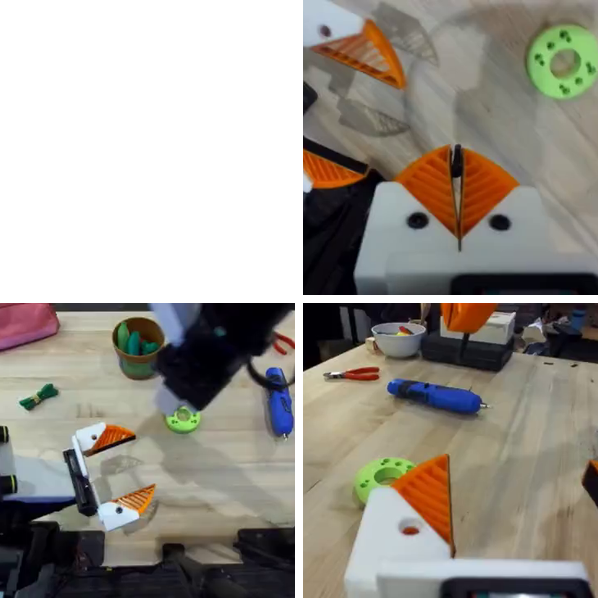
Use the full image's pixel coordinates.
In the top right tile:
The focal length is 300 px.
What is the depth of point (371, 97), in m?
0.43
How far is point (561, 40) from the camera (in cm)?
36.3
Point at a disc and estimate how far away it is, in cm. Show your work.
Location: (563, 61)
Opposite edges: (539, 36), (590, 86)
Size in pixels = sqrt((590 - 539)^2 + (86 - 36)^2) = 71 px
Actual size: about 9.1 cm
Distance = focal length * actual size / size in pixels = 300 * 9.1 / 71 = 38.5 cm
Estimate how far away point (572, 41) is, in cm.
36.3
